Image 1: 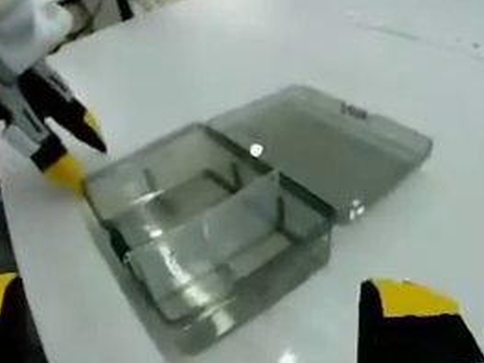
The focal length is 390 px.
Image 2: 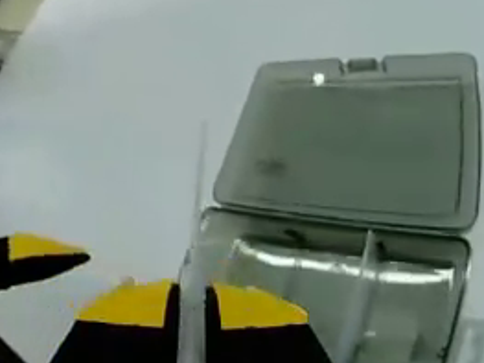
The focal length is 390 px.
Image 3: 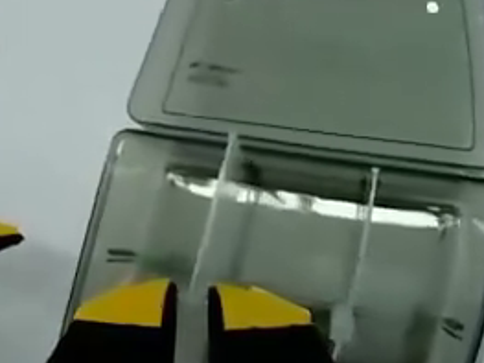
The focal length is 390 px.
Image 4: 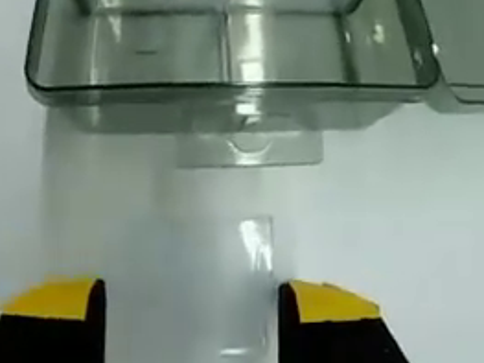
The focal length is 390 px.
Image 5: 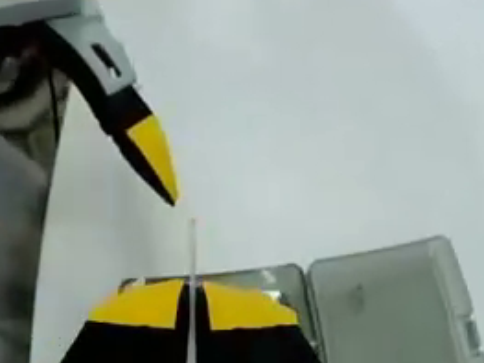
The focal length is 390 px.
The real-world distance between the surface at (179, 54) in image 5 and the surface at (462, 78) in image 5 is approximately 34.7 cm.
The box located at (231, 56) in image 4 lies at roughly 14.0 cm from the camera.
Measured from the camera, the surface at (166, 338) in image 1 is 22.6 cm away.
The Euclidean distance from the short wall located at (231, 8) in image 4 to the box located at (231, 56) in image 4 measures 2.2 cm.
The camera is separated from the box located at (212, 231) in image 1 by 24.8 cm.
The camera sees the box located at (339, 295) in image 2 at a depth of 22.9 cm.
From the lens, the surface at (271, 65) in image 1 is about 50.7 cm away.
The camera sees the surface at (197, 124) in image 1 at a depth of 32.8 cm.
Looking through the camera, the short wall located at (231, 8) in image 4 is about 14.3 cm away.
